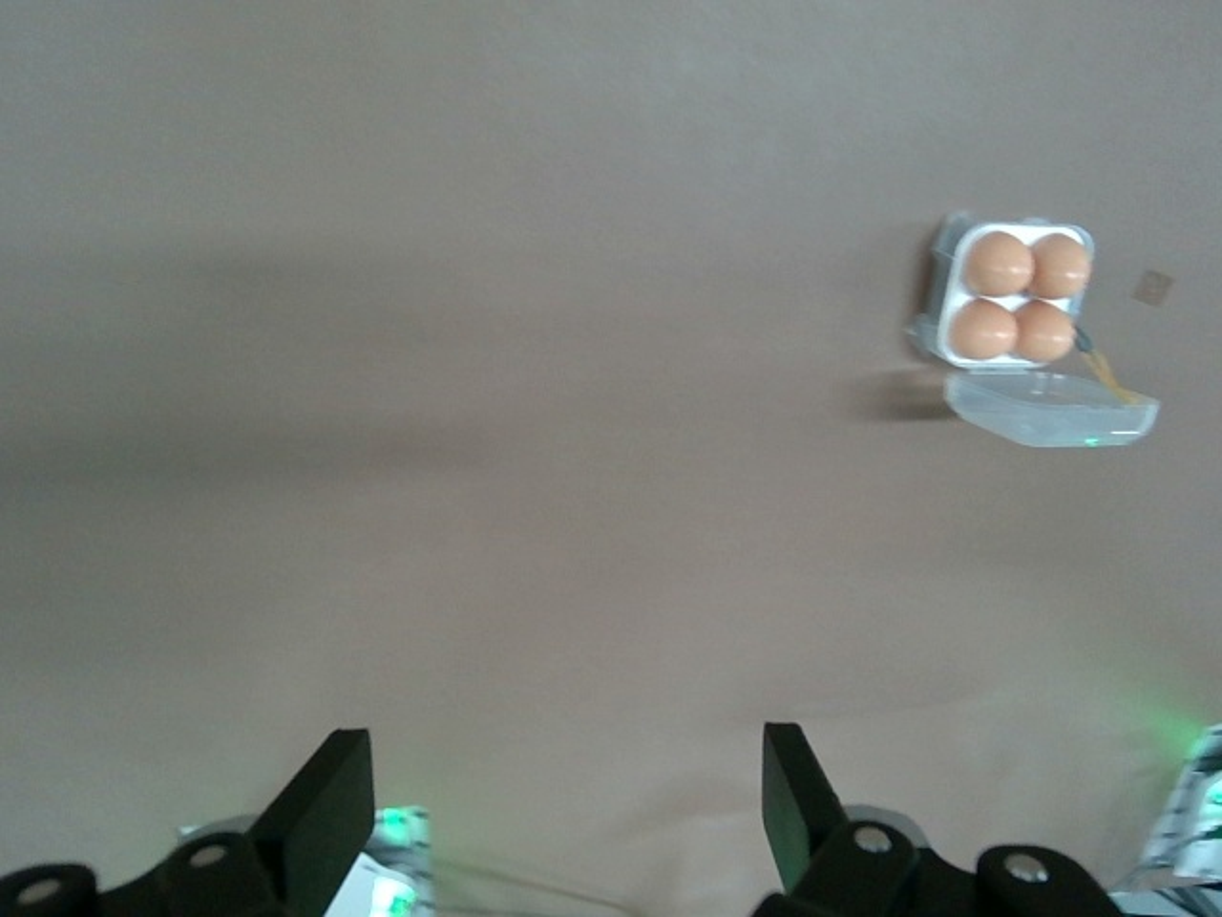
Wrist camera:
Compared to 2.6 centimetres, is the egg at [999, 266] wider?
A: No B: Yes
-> B
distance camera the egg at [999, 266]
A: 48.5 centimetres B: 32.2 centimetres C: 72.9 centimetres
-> A
